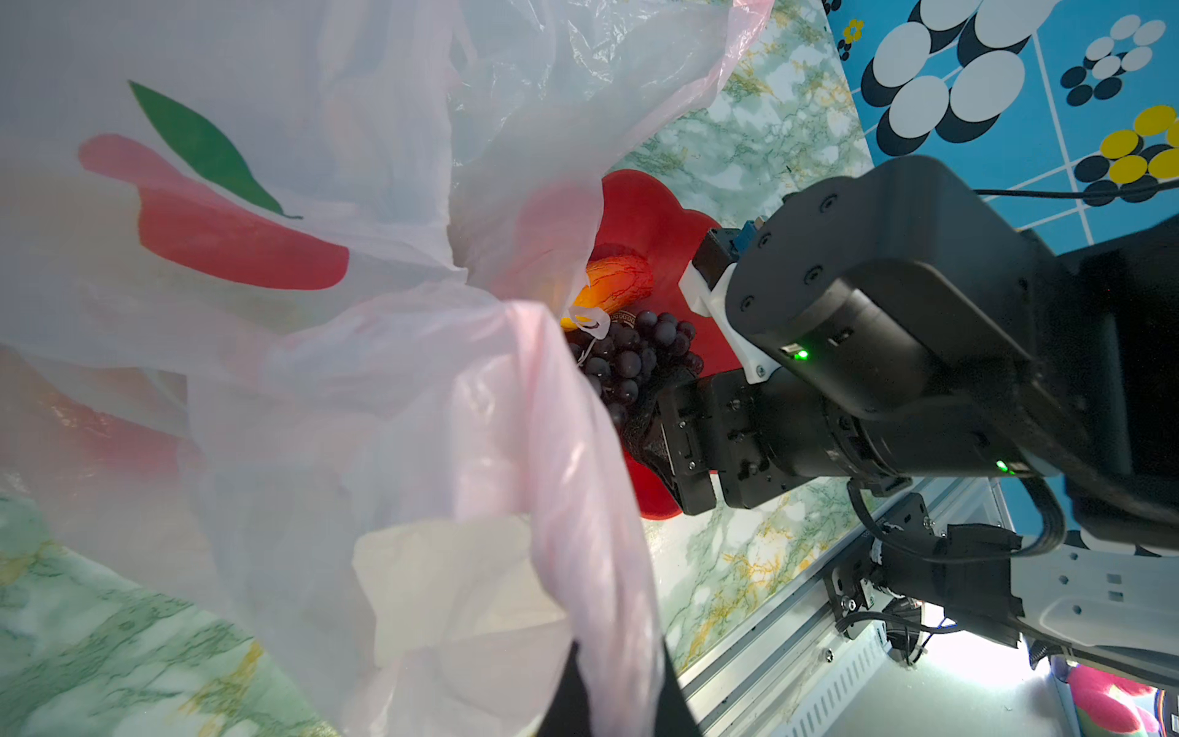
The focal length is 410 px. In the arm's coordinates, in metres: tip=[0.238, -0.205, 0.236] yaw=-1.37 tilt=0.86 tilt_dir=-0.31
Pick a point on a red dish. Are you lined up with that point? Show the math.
Red dish: pixel (661, 231)
Where the gripper would land if it went straight down: (450, 501)
Gap right in the picture ≈ 0.155 m
Gap up in the picture ≈ 0.210 m
Picture right, in the arm's axes = (cos(yaw), sin(yaw)) = (cos(-1.37), sin(-1.37)) = (0.199, -0.980)
Picture up, in the arm's axes = (-sin(yaw), cos(yaw)) = (0.980, 0.199)
Move = gap right × picture right + gap up × picture up = 0.155 × (0.199, -0.980) + 0.210 × (0.980, 0.199) = (0.237, -0.110) m
Target = tip + move = (0.238, -0.205) + (0.237, -0.110) = (0.475, -0.315) m
Length of the move = √(0.237² + (-0.110)²) = 0.261 m
Lined up (within 0.02 m)? 0.261 ≥ 0.02, so no
